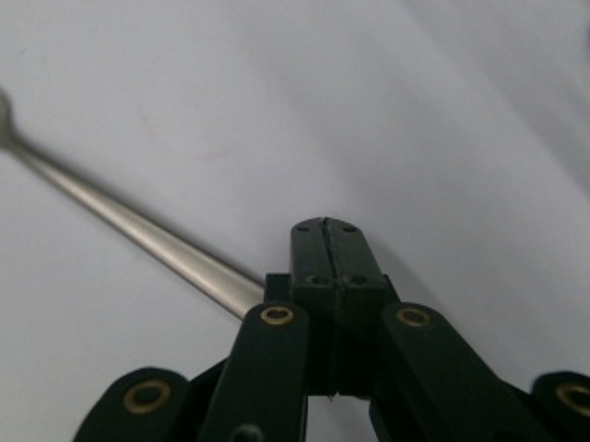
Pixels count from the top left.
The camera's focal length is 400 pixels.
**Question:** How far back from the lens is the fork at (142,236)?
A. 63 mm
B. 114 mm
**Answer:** B

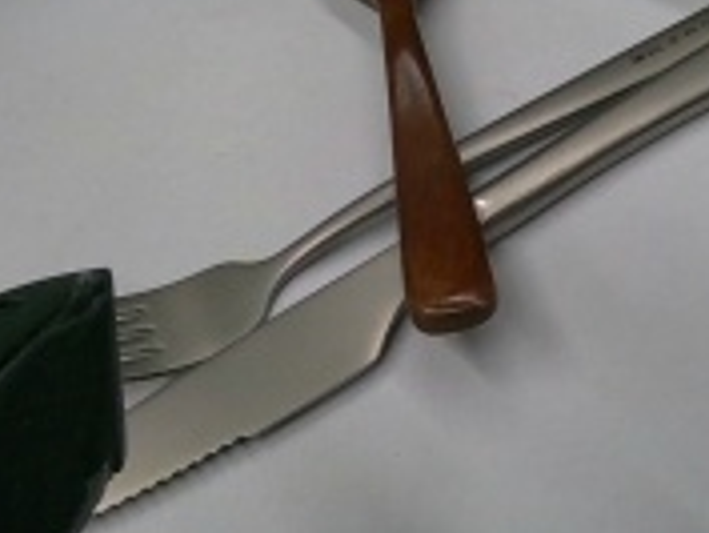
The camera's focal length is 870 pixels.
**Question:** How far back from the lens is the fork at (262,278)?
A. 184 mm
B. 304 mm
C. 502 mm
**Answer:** A

